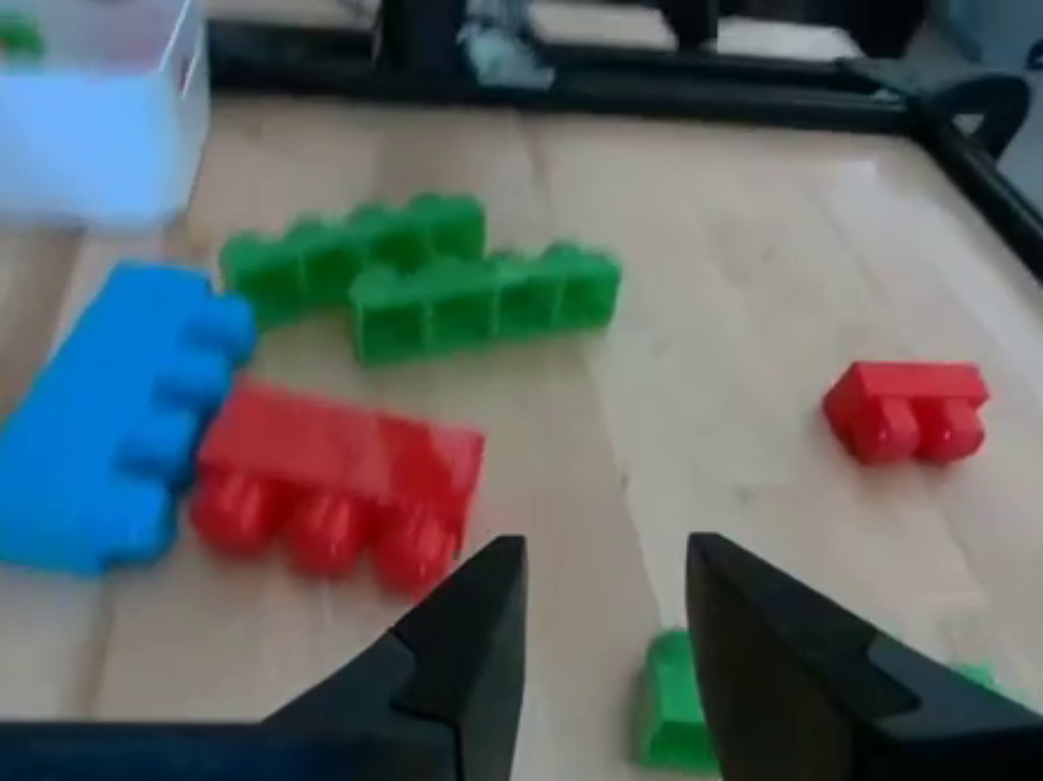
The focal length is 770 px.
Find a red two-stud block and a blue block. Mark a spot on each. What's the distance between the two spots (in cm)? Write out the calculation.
Red two-stud block: at (899, 404), depth: about 33.1 cm
Blue block: at (86, 464), depth: about 25.3 cm
Gap across the image: about 30.7 cm
Depth gap = 33.1 - 25.3 = 7.8 cm
Total distance = sqrt(gap across the image^2 + depth gap^2) = sqrt(30.7^2 + 7.8^2) = 31.7 cm
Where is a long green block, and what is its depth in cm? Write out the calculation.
Pixel: (673, 744)
Edge pixels: (651, 644), (679, 769)
Size in pixels = sqrt((679 - 651)^2 + (769 - 644)^2) = 128 px
True size: about 3.9 cm
Depth = focal length * true size / size in pixels = 770 * 3.9 / 128 = 23.5 cm
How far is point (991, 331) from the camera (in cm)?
42.7
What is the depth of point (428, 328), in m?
0.339
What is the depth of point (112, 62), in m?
0.426
